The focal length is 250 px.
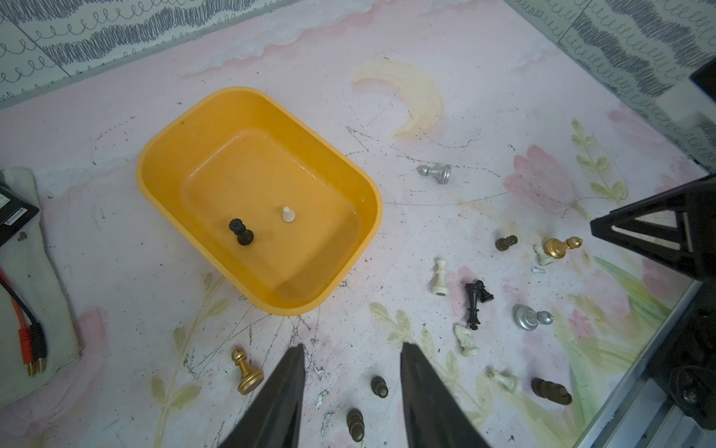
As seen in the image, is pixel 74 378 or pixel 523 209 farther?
pixel 523 209

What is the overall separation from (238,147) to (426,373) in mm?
345

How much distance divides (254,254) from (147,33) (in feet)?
1.280

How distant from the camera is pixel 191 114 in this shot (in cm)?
28.1

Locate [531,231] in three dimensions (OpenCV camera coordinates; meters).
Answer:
(0.242, 0.018, 0.340)

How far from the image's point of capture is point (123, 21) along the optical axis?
0.370m

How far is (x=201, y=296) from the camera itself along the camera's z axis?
10.98 inches

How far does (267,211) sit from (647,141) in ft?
1.998

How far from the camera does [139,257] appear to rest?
0.287 m

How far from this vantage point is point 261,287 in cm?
27.6

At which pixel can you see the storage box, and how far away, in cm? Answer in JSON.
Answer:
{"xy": [247, 167], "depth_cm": 33.2}

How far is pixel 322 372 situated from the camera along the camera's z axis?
26.4 cm

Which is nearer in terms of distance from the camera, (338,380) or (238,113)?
(338,380)

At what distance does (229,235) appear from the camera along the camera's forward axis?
0.983 feet

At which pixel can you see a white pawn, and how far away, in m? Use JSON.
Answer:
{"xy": [287, 214], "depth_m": 0.307}

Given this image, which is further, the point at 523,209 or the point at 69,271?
the point at 523,209

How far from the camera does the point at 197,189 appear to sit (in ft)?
1.031

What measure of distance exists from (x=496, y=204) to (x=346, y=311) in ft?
0.806

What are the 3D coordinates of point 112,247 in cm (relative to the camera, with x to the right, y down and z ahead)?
(-27.7, 3.2, 28.8)
